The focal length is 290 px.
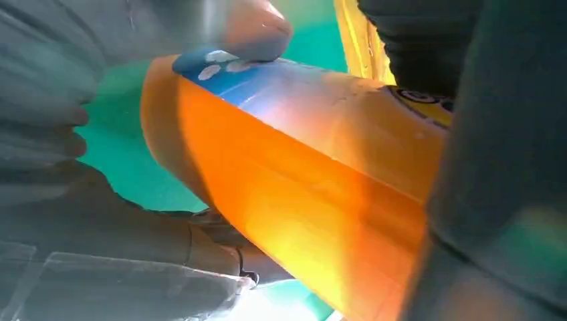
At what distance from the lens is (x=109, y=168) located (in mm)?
202

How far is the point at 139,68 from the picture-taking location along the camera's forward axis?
0.181 metres

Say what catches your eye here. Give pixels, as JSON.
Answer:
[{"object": "bottle", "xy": [301, 174]}]

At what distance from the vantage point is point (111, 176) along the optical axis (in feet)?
0.673

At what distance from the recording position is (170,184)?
241 millimetres
